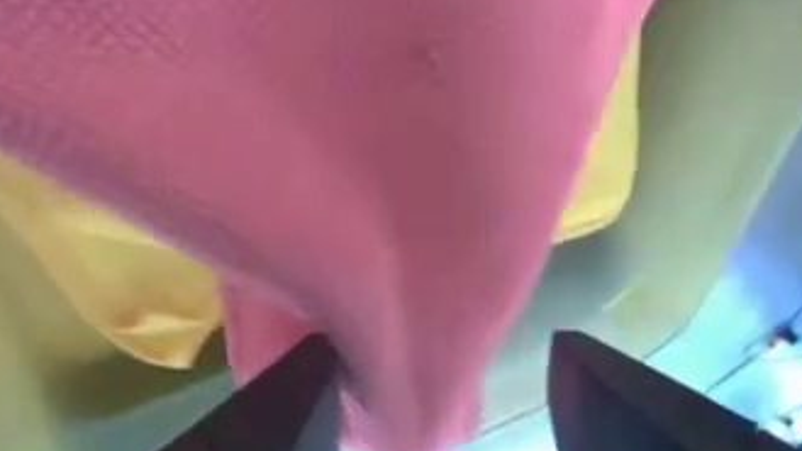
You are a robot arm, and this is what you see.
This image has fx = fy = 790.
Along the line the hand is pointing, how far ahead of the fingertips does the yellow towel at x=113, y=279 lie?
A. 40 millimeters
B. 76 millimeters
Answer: B. 76 millimeters
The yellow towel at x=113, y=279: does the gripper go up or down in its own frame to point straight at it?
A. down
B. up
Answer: A. down
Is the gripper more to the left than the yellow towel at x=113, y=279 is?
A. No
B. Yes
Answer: A. No
